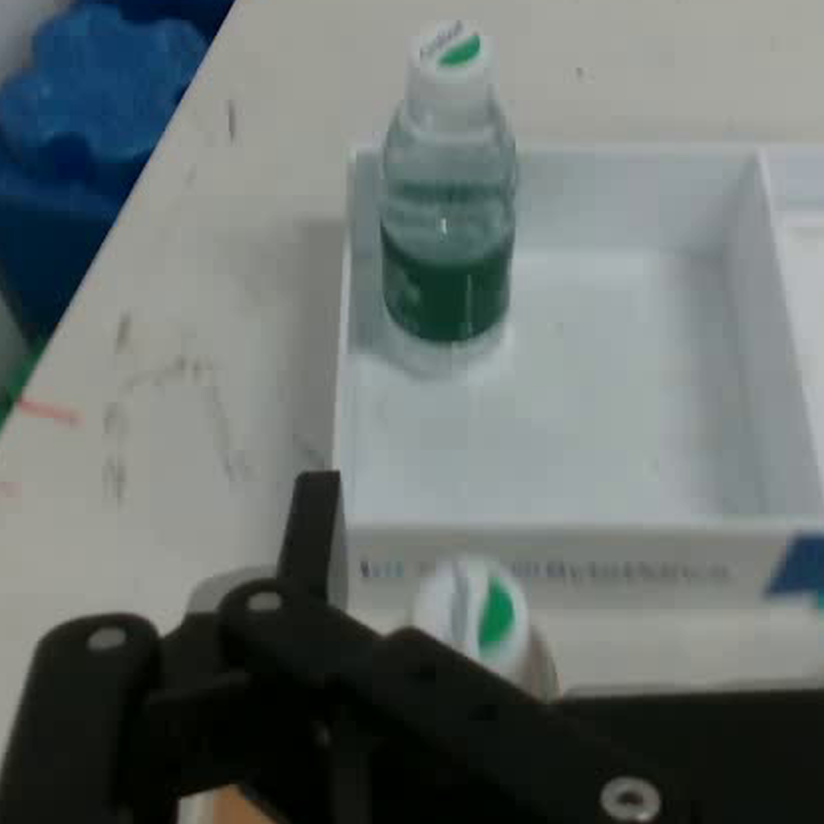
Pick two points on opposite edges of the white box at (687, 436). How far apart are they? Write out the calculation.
True size: about 21.0 cm
Endpoints: (687, 146), (687, 602)
Size in the image = 602 - 146 = 456 px
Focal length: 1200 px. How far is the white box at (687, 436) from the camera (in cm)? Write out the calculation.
Depth = focal length * true size / size in the image = 1200 * 21.0 / 456 = 55.3 cm
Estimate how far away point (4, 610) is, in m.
0.52
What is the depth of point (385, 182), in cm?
48.6
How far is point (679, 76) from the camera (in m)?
0.71
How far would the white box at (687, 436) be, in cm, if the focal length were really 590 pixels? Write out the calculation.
Depth = focal length * true size / size in the image = 590 * 21.0 / 456 = 27.2 cm
